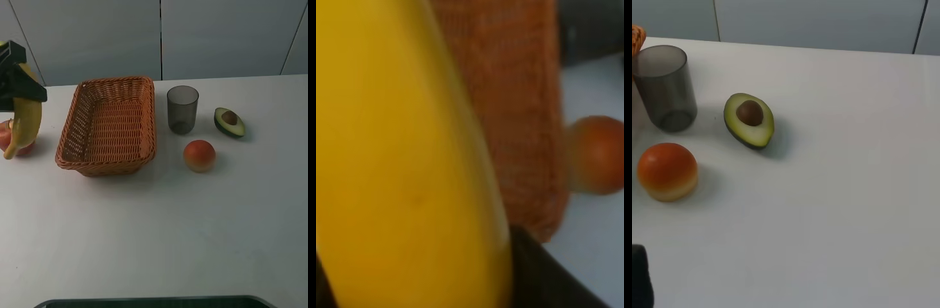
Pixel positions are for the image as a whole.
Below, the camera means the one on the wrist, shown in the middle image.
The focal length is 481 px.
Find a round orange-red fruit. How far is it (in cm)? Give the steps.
Position in the image: (601, 154)
Opposite edges: (602, 115), (602, 194)
Size in the image = 194 − 115 = 79 px
Real size ≈ 6.2 cm
Distance from the camera = focal length × real size ÷ size in the image = 481 × 6.2 ÷ 79 = 37.7 cm
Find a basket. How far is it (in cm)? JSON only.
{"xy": [517, 79], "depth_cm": 31.2}
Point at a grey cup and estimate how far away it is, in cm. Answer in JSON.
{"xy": [601, 11], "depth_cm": 33.9}
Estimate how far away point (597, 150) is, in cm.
36.7
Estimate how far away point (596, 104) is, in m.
0.436
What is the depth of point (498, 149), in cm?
32.0
